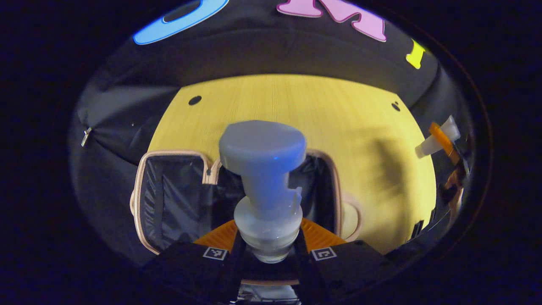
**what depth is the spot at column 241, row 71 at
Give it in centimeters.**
Around 40.6 cm

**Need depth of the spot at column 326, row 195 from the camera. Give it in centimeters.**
Around 23.3 cm

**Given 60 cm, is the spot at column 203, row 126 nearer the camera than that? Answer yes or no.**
Yes

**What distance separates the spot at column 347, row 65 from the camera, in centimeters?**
Around 33.2 cm

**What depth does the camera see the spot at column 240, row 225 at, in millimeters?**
Around 87 mm

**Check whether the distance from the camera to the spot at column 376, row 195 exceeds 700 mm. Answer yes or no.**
No

